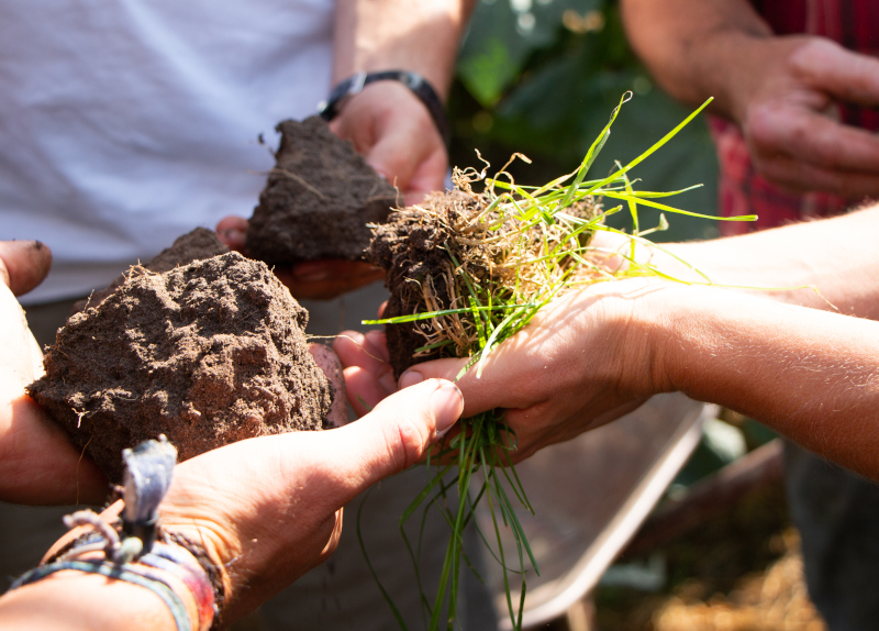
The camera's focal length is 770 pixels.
Query: Tell me if the soil sample at (184, 363) would slide into a 7 centimetres opening without touching the sides. Return a boolean.
Result: false
Query: Say which is nearer to the lens: the black wristwatch or the soil sample at (184, 363).
Result: the soil sample
